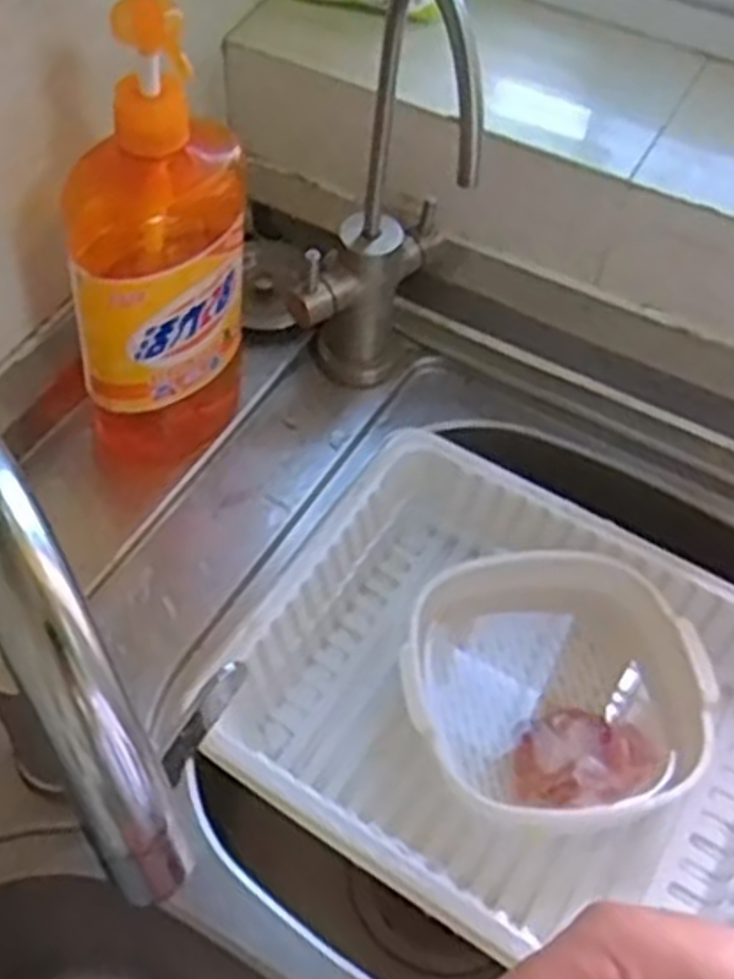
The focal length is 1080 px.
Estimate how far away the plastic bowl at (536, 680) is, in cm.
61.4
